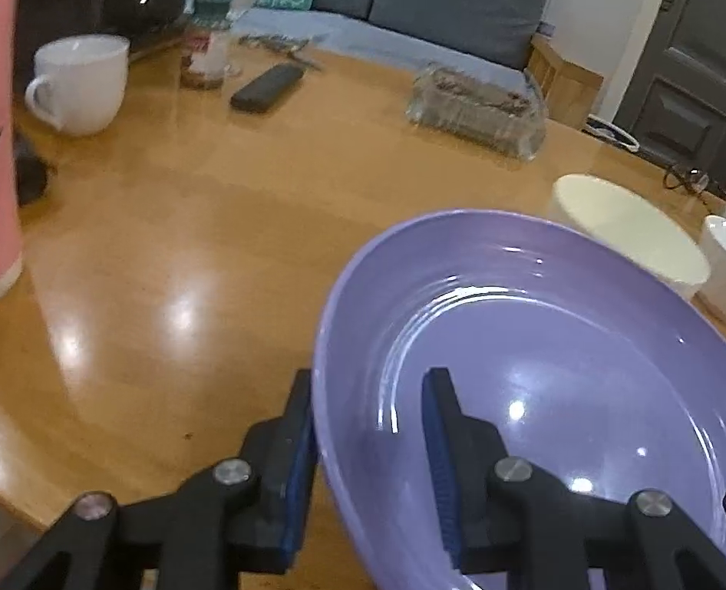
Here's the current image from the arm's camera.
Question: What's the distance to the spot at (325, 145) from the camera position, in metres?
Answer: It's about 0.385 metres away.

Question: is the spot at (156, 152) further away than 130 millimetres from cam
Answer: yes

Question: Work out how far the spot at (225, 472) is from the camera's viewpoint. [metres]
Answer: Close to 0.081 metres.

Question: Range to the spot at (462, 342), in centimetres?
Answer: That's 17.4 centimetres.

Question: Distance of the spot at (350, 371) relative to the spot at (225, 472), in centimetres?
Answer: Roughly 6.1 centimetres in a straight line.

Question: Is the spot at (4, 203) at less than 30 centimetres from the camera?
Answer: yes

